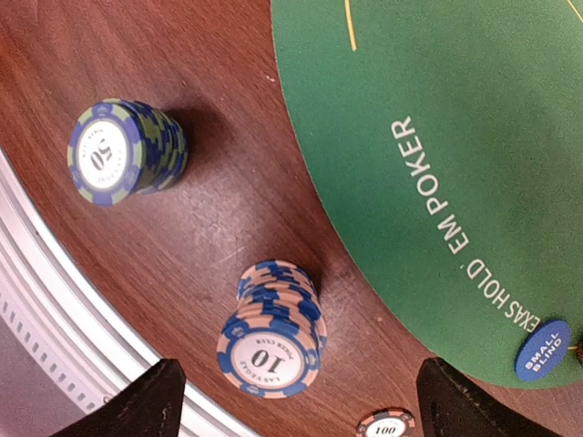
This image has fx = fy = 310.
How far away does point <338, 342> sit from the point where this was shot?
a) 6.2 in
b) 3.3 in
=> a)
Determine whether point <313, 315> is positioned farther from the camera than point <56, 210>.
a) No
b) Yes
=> a)
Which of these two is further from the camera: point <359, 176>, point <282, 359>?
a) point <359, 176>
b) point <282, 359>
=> a)
